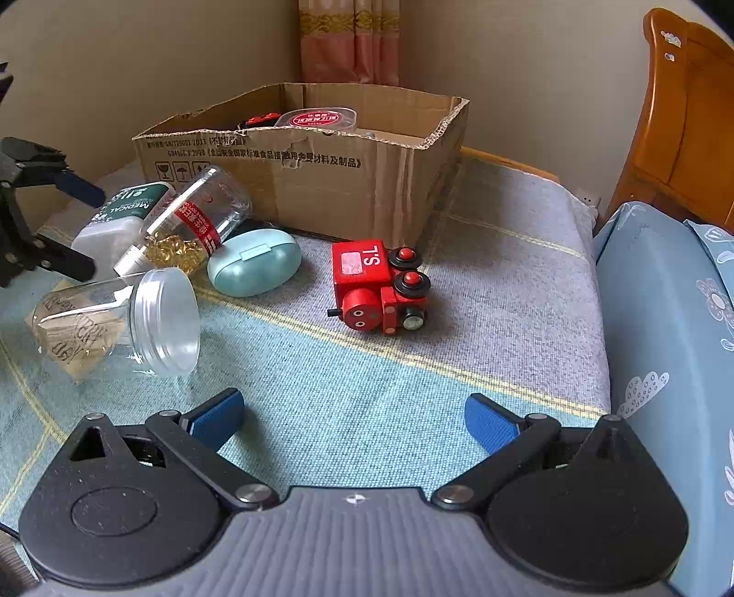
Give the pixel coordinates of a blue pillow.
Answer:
(719, 249)

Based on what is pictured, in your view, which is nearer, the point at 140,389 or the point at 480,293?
the point at 140,389

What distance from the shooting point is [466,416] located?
0.454 ft

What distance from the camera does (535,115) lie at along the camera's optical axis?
2.583 feet

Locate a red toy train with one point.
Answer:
(381, 287)

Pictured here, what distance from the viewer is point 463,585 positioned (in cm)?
3.5

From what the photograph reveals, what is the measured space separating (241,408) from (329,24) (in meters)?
0.807

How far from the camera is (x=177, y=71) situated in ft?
1.396

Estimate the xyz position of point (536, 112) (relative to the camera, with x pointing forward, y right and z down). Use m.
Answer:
(0.778, 0.540, -0.601)

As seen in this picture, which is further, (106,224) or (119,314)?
(106,224)

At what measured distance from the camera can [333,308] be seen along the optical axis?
0.195 meters

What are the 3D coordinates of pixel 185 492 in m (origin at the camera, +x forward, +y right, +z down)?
(0.053, -0.032, 0.033)

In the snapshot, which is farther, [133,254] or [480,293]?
[480,293]

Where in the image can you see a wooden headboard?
(683, 129)

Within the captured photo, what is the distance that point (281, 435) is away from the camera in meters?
0.142

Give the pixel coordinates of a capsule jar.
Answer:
(193, 225)

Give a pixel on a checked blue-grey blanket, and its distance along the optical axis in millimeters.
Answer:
(321, 391), 159 millimeters

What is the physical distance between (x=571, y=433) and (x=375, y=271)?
0.122m

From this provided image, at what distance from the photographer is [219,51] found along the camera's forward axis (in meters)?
0.483

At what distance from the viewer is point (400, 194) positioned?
7.39 inches

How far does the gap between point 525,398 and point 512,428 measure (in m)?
0.072

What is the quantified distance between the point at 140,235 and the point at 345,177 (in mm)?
130

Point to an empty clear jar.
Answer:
[119, 322]
